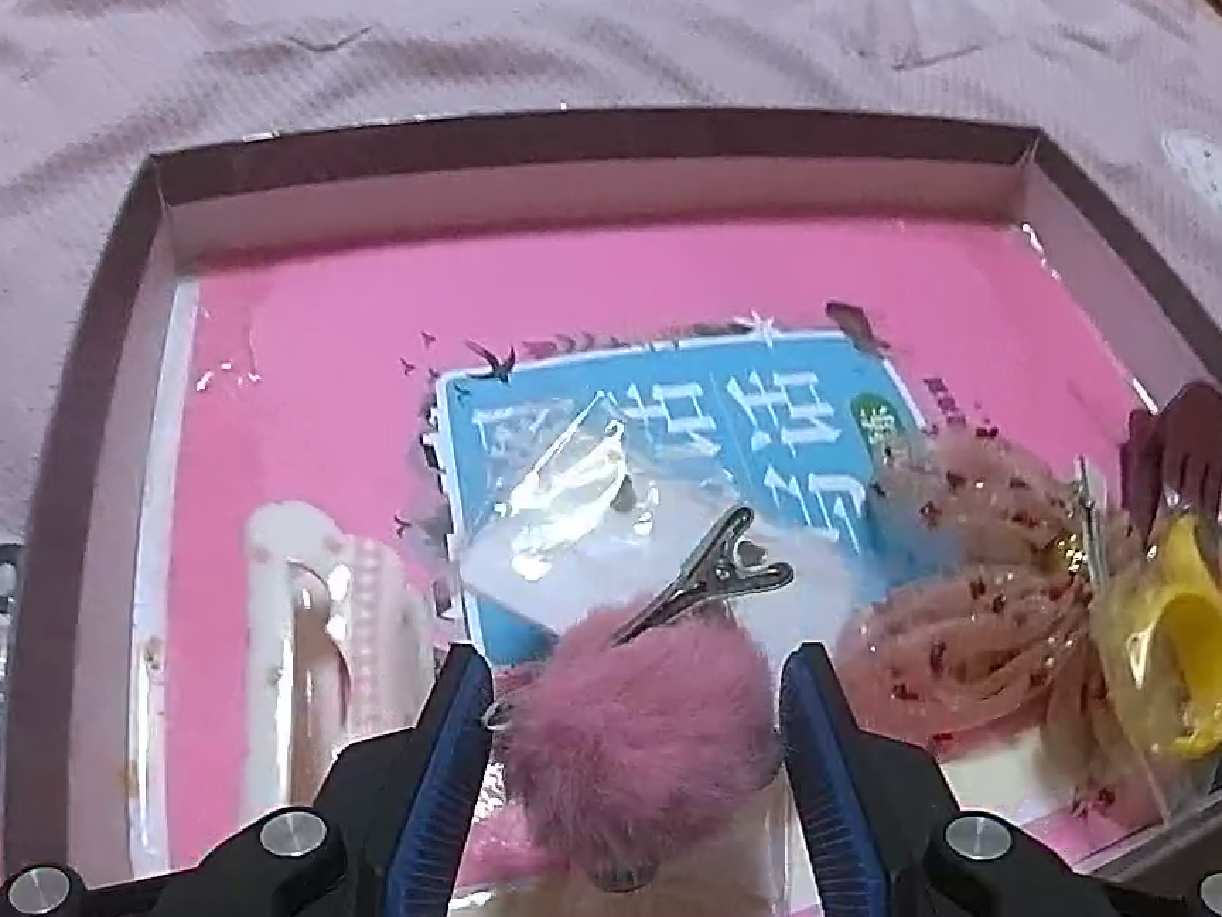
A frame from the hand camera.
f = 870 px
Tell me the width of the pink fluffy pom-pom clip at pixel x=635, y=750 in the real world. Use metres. About 0.036 metres.
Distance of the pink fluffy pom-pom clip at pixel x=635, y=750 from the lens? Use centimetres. 9.7 centimetres or so.
